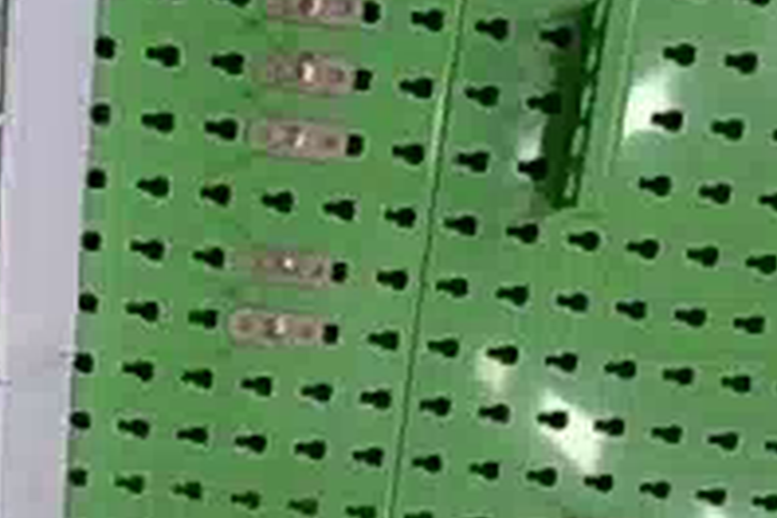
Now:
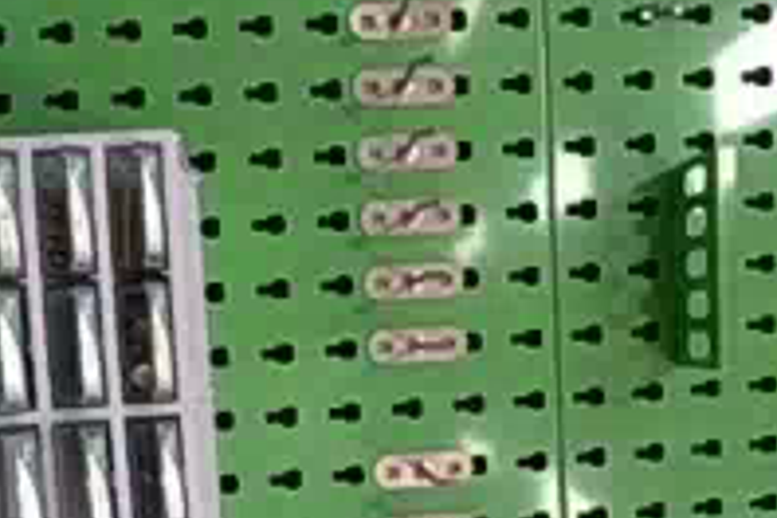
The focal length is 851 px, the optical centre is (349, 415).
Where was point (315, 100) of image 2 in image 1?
out of view
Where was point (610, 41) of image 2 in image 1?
out of view
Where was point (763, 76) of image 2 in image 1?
out of view
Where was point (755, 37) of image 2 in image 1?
out of view
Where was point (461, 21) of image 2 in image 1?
out of view
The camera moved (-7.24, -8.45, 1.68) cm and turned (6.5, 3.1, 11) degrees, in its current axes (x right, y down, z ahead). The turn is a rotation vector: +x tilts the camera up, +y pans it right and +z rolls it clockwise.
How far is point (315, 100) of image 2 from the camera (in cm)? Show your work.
Match in image 1: out of view, so can't triangulate
Depth by eye ≈ 70.5 cm
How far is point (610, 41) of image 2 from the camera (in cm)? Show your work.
Match in image 1: out of view, so can't triangulate
Depth by eye ≈ 71.9 cm
